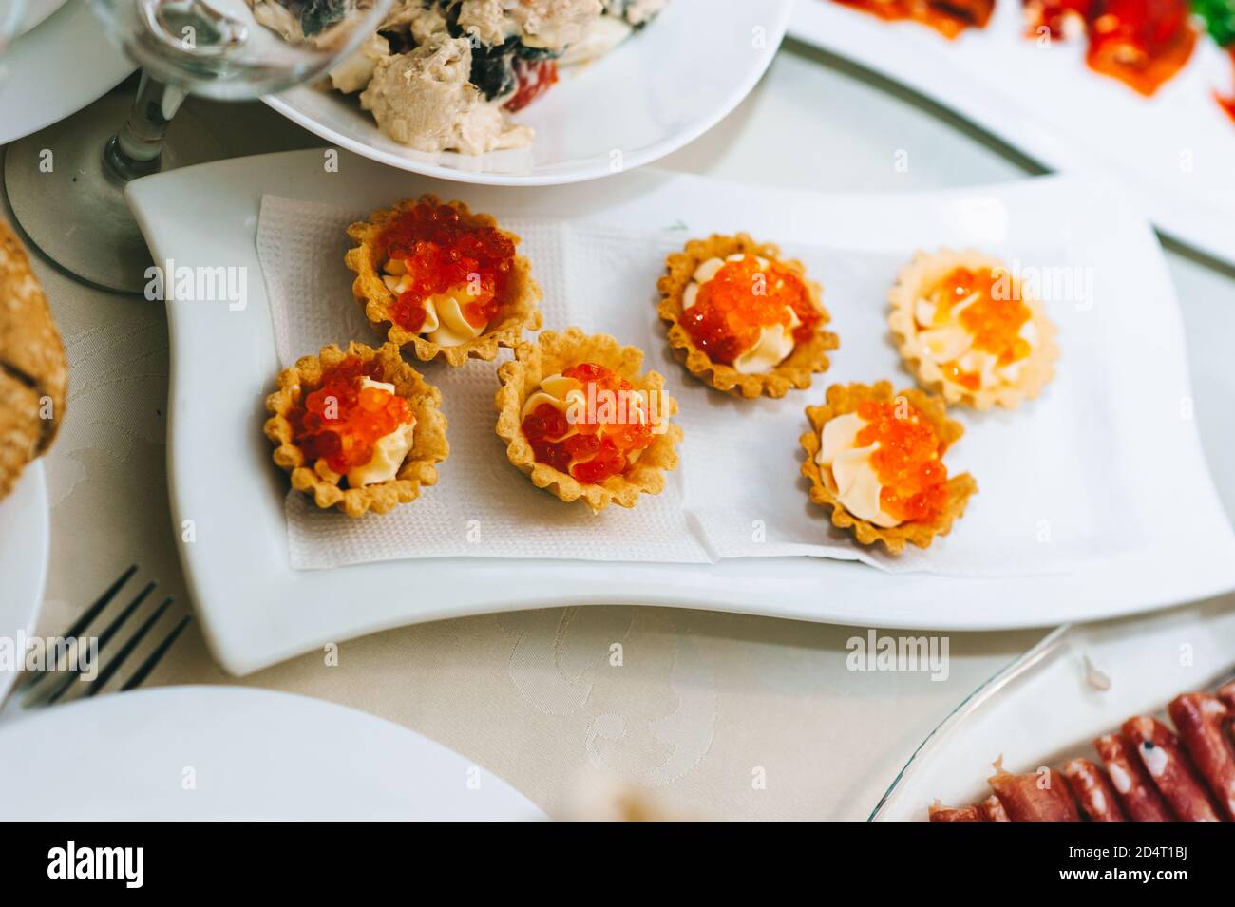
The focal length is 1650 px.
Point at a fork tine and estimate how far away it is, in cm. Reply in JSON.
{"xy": [102, 643], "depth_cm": 37.5}
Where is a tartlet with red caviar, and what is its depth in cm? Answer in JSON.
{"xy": [444, 279], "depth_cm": 42.2}
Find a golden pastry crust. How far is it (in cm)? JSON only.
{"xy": [383, 297], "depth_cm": 41.8}
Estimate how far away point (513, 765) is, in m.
0.402
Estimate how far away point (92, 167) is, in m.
0.416
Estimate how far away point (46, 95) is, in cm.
39.8
